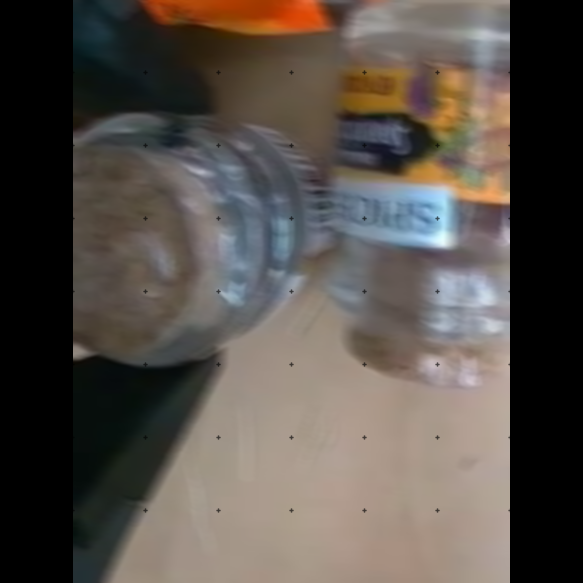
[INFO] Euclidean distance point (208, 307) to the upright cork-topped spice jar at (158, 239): 0.012 m.
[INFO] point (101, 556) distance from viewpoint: 0.069 m.
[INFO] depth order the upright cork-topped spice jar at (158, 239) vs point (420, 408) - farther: Point (420, 408).
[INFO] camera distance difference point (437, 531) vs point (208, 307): 0.060 m.
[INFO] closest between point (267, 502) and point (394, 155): Point (394, 155).
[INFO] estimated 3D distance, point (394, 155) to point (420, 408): 0.069 m.
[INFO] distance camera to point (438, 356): 0.096 m.
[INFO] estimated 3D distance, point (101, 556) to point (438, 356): 0.054 m.
